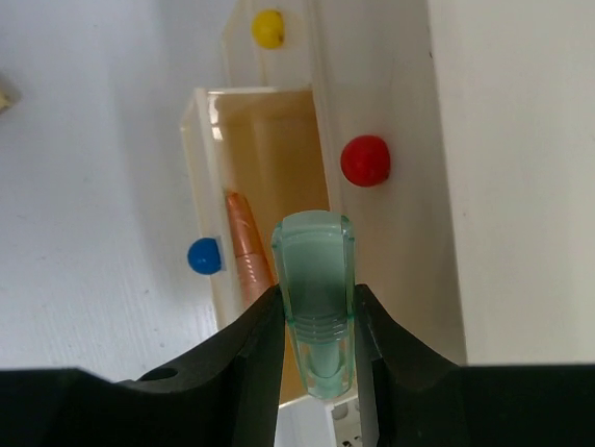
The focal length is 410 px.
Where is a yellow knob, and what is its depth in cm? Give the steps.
Location: (268, 24)
Opposite edges: (252, 29), (283, 29)
Size in pixels = 283 - 252 = 31 px
Physical size ≈ 1.6 cm
Distance from the camera = focal length * physical size / size in pixels = 410 * 1.6 / 31 = 21.2 cm
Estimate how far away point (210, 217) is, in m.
0.20
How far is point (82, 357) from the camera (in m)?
0.29
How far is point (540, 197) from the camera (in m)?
0.14
